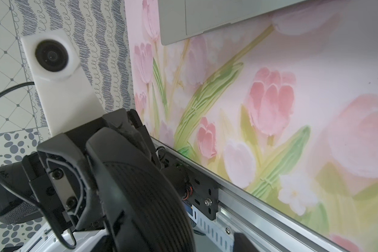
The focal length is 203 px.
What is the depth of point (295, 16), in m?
0.198
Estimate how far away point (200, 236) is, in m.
0.418
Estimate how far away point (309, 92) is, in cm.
20.1
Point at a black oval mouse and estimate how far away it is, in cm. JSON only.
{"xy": [151, 219], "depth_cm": 7.1}
